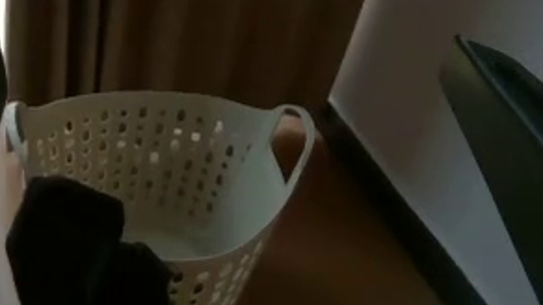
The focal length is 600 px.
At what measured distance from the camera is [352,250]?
1324 millimetres

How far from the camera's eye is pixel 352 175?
59.36 inches

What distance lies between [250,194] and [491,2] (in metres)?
0.548

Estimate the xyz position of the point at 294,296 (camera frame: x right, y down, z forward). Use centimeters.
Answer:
(4.1, 26.7, 119.6)

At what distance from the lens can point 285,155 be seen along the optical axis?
105.6 cm

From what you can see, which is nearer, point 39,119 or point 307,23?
point 39,119

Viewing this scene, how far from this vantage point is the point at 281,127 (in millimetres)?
1033

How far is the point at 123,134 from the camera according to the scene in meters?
1.061

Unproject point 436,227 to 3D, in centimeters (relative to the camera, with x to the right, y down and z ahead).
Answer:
(32.4, 14.5, 129.4)

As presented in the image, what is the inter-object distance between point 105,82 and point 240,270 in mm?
559

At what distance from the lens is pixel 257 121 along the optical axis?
104.2cm

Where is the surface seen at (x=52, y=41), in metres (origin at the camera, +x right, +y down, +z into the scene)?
(-0.428, -0.218, 1.136)

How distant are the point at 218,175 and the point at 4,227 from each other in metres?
0.431

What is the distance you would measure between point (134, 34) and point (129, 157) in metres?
0.269

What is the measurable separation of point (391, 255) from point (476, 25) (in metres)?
0.500

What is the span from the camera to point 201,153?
1.114 m

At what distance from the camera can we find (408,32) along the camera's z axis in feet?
4.310

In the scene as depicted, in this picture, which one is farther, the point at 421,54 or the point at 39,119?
the point at 421,54

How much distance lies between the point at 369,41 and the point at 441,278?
53.3 centimetres

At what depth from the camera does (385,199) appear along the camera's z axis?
1.403 m
